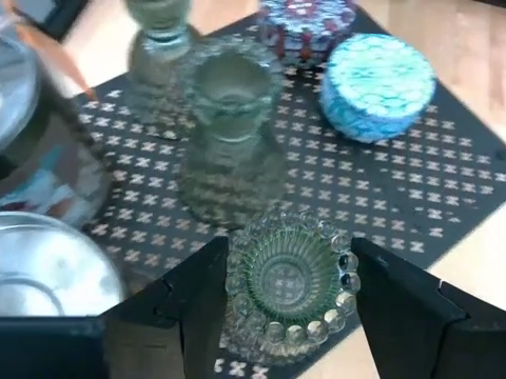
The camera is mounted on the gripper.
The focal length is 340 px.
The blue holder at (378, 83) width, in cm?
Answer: Best guess: 6 cm.
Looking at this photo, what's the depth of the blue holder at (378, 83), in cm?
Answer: The camera is 19 cm from the blue holder at (378, 83).
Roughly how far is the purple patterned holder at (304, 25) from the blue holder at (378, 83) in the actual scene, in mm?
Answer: Around 58 mm.
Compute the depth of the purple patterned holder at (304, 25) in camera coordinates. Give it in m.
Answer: The camera is 0.21 m from the purple patterned holder at (304, 25).
